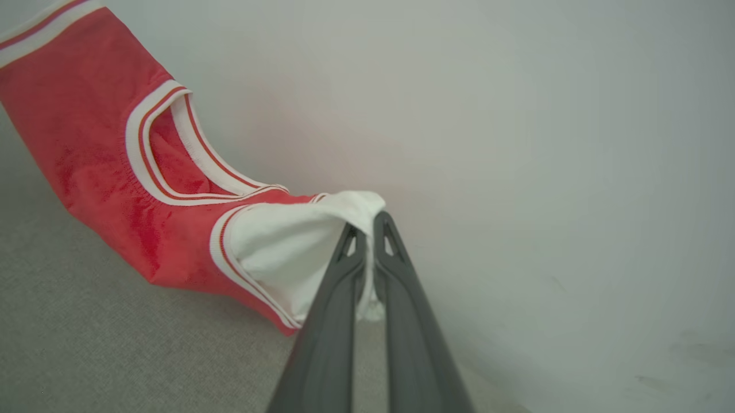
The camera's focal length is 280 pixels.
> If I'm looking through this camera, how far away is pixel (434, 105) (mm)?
The camera is 325mm from pixel (434, 105).
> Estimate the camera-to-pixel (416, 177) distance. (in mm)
Close to 357mm.
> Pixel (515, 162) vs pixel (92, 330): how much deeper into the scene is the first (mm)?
I'd say 92mm.
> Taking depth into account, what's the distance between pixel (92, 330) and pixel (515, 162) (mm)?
~418mm
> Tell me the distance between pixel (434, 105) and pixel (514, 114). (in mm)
About 86mm.
